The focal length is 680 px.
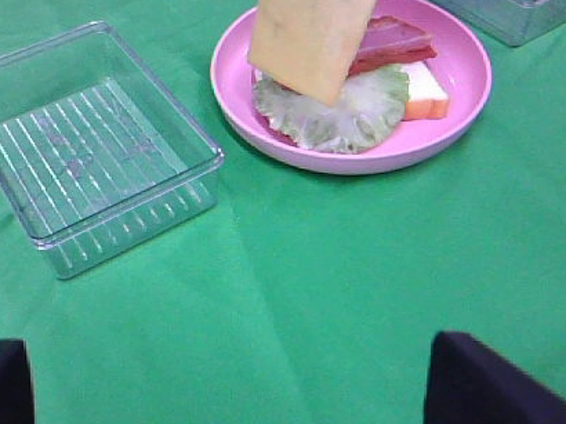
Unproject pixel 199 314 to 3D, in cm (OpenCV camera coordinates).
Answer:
(-5.1, 6.3, 41.6)

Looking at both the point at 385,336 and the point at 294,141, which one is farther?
the point at 294,141

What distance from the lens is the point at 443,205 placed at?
47.4cm

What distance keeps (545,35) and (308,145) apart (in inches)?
9.88

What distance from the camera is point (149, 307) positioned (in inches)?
16.49

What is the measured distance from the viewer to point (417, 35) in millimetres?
551

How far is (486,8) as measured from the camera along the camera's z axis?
0.594 m

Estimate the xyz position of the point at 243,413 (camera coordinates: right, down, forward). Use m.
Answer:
(-0.022, 0.111, 0.376)

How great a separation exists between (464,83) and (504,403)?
470 mm

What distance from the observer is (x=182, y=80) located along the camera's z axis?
56.2cm

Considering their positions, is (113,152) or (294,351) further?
(113,152)

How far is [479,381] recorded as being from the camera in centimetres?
10.1

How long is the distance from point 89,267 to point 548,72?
15.35 inches

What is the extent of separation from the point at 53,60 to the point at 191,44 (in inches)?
4.87

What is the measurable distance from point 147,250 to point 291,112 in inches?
5.84

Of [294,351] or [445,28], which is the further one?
[445,28]

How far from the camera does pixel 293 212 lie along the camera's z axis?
0.470 m

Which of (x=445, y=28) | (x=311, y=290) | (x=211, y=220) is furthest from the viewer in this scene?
(x=445, y=28)

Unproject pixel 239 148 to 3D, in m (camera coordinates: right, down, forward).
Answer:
(-0.033, -0.048, 0.510)

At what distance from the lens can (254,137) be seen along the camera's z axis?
0.483m

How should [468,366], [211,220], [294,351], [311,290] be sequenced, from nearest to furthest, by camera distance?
[468,366] → [294,351] → [311,290] → [211,220]

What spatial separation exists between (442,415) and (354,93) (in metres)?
0.414

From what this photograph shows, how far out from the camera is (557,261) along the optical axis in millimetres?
446
